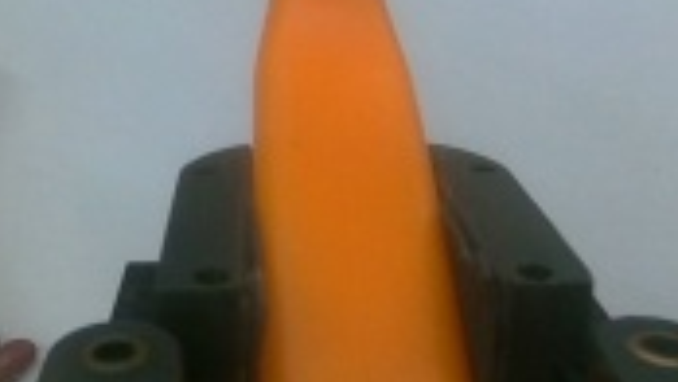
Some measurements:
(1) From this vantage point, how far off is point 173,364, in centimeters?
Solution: 7.0 cm, roughly.
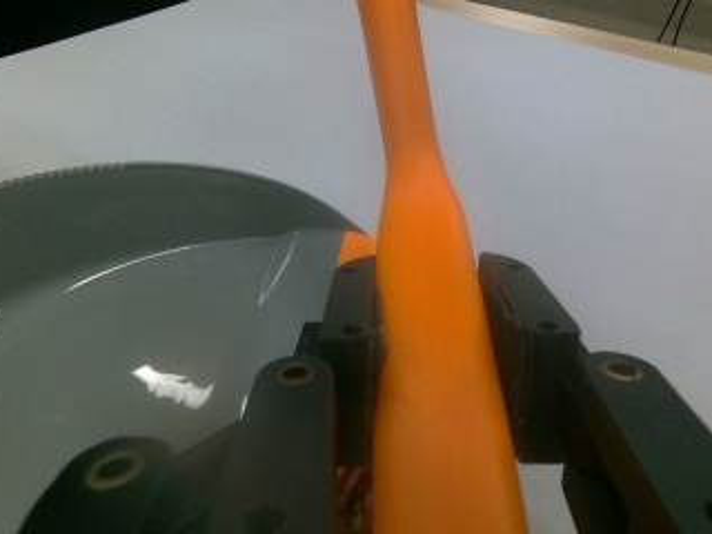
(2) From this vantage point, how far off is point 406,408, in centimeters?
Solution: 7.8 cm, roughly.
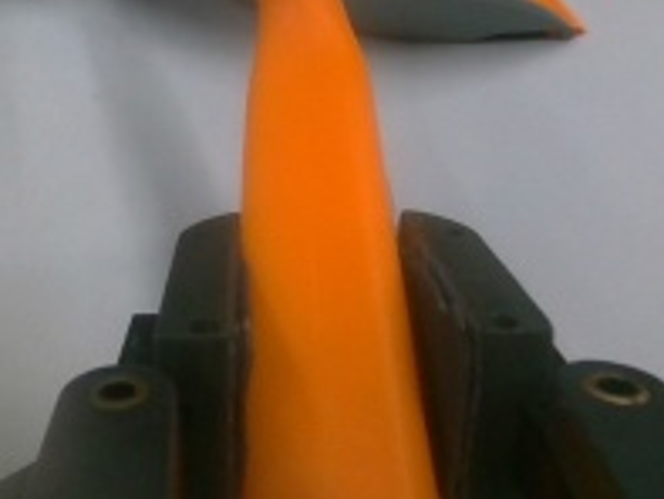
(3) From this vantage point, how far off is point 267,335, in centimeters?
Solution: 8.5 cm, roughly.
